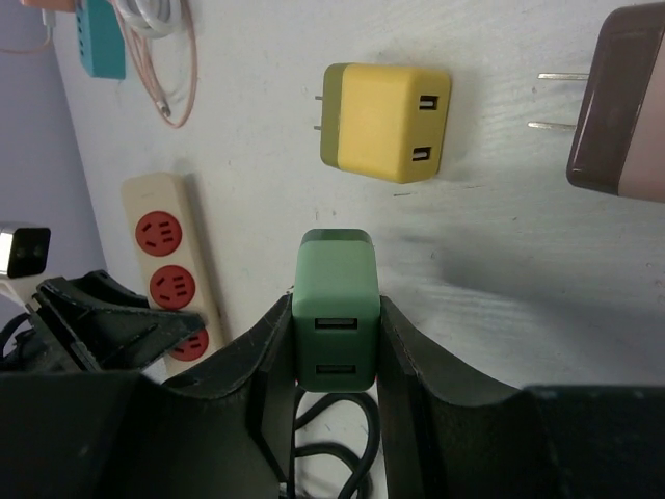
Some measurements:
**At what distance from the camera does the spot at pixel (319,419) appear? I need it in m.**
Around 0.074 m.

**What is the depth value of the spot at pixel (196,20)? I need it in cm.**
I'd say 28.2 cm.

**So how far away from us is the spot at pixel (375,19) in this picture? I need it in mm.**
Roughly 169 mm.

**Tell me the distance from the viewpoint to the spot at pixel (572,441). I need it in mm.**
It's 31 mm away.

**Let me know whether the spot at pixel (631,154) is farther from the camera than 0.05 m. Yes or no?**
yes

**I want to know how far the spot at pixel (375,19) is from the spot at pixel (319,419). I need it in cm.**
16.0 cm or so.

